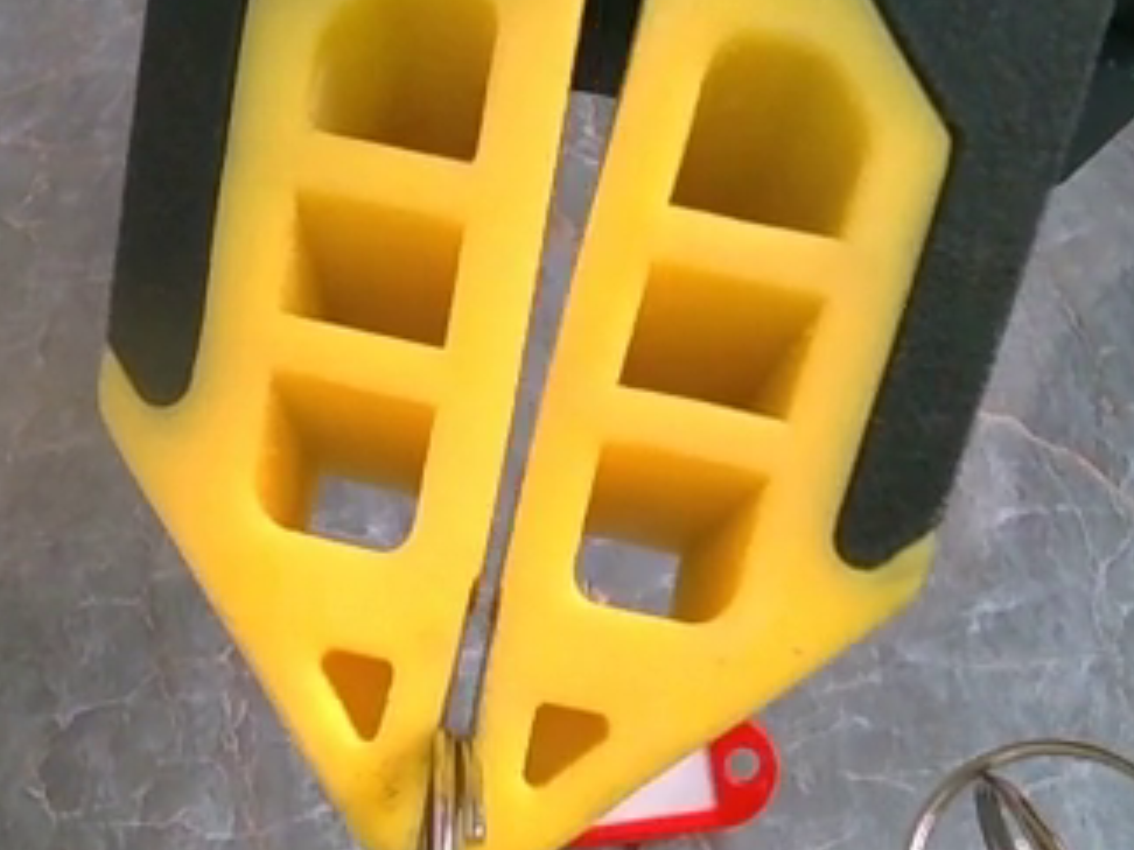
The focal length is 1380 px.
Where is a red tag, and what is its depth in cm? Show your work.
Position in the image: (715, 788)
Edge pixels: (624, 845), (776, 752)
Span in the image = √((776 - 624)² + (845 - 752)²) = 178 px
Actual span ≈ 3.2 cm
Depth = focal length × actual span / span in the image = 1380 × 3.2 / 178 = 24.8 cm
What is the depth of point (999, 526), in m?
0.302
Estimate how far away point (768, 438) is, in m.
0.086
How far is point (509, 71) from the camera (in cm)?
8.4
